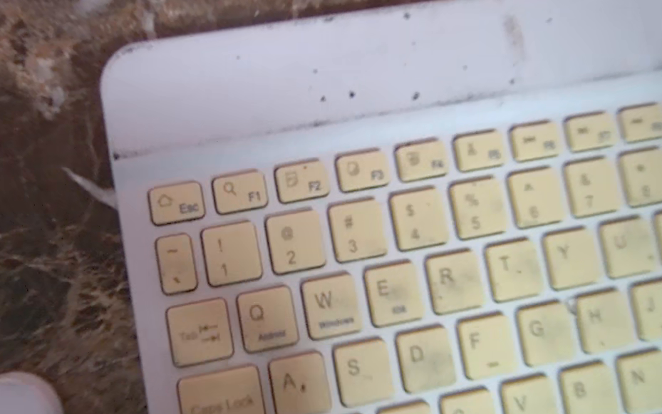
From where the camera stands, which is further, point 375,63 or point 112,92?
point 375,63

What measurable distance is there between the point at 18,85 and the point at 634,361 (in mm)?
175

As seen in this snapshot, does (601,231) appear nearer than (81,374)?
No

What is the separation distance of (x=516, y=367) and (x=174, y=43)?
11.8 centimetres

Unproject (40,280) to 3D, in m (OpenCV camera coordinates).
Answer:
(-0.072, 0.017, 0.108)

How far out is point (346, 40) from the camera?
13.5 cm

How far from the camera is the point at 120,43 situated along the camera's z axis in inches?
4.75

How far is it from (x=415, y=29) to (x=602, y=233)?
0.07 meters

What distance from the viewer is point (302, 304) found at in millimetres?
123

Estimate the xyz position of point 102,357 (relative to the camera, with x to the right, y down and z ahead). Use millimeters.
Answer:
(-57, 35, 109)

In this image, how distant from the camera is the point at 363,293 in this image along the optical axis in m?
0.13

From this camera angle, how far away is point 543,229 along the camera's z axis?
5.65 inches

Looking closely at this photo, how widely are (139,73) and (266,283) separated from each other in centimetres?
5.9

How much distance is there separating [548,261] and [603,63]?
0.06 m

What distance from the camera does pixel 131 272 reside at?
0.365ft

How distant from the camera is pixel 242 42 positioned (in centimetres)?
12.7

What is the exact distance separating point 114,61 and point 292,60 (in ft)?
0.15

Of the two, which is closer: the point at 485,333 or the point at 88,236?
the point at 88,236

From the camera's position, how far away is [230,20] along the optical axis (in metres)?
0.13

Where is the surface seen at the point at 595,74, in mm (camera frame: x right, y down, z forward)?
(72, -34, 154)

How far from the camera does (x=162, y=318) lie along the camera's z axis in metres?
0.11
